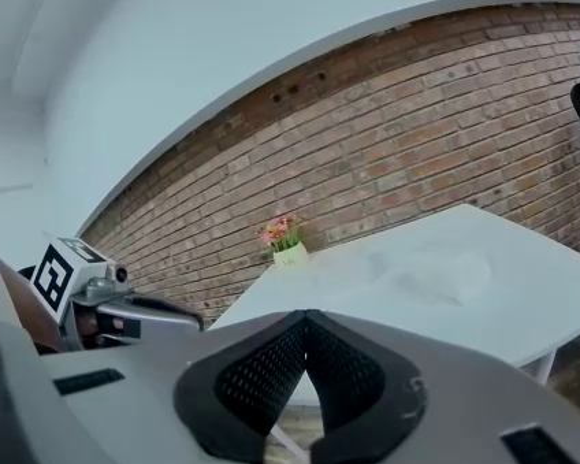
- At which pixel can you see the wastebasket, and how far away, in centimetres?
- I can't see the wastebasket here.
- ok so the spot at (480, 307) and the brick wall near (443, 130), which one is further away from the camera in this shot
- The brick wall near (443, 130)
